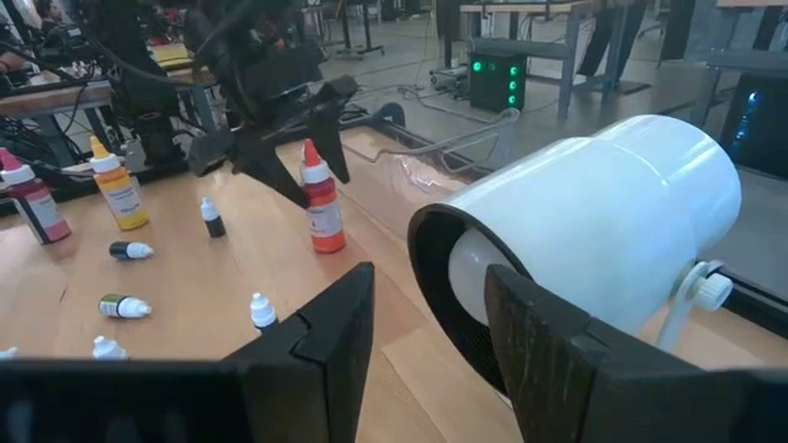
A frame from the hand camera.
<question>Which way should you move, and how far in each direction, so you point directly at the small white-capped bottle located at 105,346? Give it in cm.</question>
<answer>left by 20.6, then down by 11.8</answer>
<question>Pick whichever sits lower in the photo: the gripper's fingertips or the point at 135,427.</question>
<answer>the point at 135,427</answer>
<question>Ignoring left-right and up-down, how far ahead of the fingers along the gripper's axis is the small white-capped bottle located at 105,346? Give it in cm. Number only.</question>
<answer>12.4</answer>
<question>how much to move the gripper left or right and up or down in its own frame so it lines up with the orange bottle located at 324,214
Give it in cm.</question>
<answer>left by 7.9, then down by 7.8</answer>
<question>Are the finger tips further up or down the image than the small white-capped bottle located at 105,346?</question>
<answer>up</answer>
